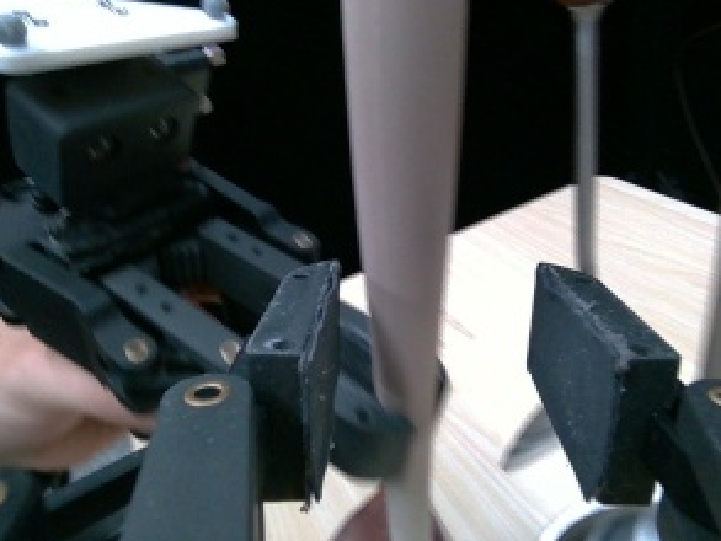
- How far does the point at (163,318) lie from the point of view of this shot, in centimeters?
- Approximately 14.1cm
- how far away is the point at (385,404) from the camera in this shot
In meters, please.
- Approximately 0.129m
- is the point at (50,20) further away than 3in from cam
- Yes
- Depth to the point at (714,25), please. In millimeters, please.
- Approximately 1149mm
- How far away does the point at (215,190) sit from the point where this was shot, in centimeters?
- Approximately 18.8cm
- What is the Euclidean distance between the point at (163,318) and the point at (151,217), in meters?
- Approximately 0.046m
